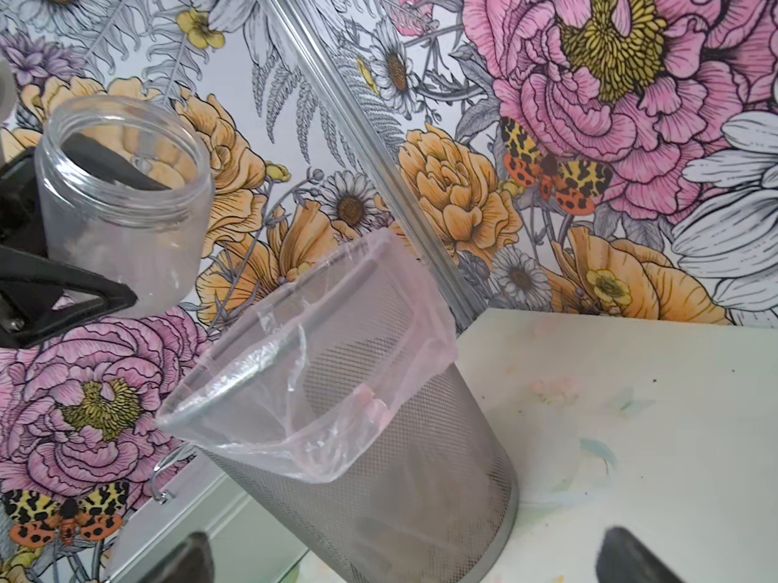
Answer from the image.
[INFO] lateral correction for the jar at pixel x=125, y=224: Left: 153 mm.
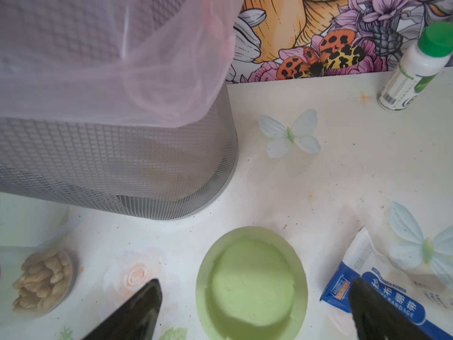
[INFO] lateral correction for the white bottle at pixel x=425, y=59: Right: 216 mm.
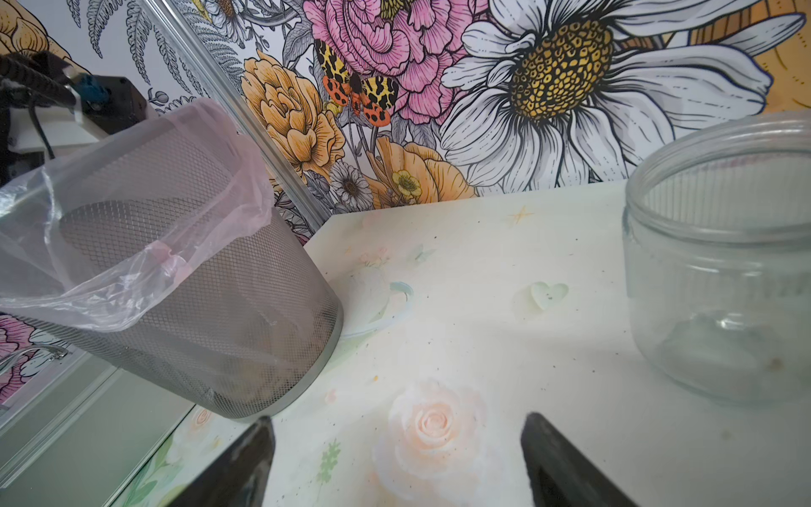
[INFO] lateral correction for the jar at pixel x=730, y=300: Right: 134 mm.
